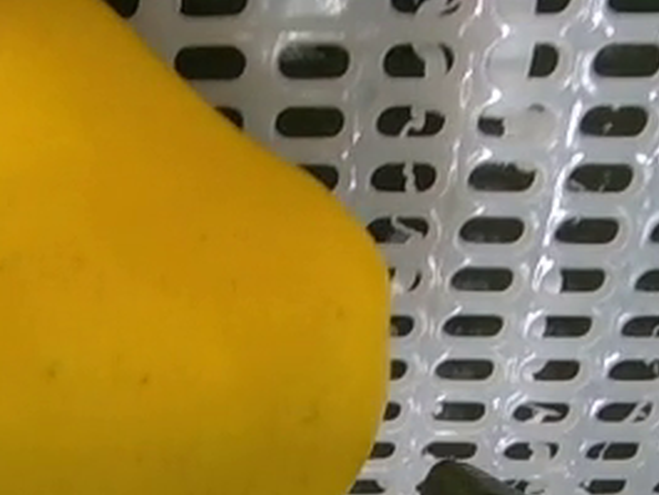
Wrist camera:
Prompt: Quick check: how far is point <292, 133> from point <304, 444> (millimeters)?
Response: It's about 61mm.

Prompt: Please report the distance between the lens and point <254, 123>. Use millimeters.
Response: It's roughly 154mm from the lens.

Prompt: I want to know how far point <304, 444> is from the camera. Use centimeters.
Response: About 11.2cm.

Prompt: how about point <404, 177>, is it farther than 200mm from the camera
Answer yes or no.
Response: No.

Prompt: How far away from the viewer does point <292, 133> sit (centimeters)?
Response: Somewhere near 15.8cm.

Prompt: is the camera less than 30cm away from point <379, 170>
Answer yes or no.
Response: Yes.

